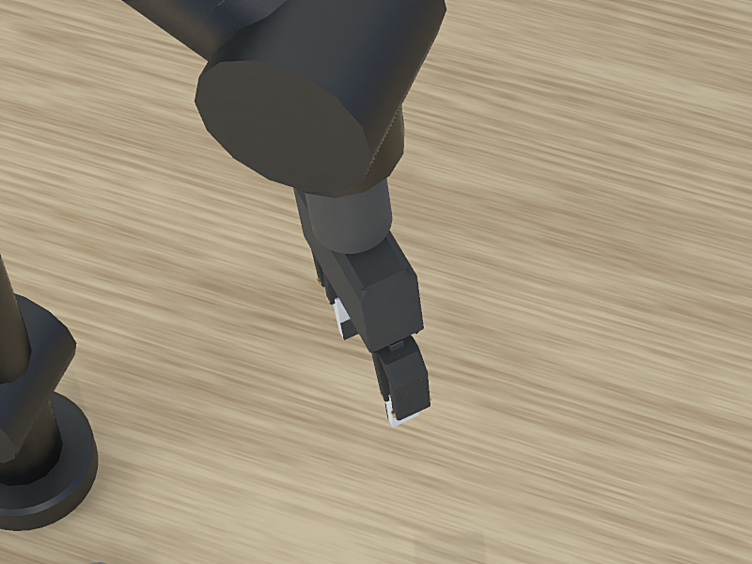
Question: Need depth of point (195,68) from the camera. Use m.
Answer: 1.7

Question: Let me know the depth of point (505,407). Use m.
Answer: 1.5

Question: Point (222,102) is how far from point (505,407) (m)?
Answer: 0.7

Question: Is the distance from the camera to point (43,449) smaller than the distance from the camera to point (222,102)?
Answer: no

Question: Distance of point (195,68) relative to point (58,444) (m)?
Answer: 0.4

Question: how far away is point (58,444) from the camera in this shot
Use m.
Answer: 1.4

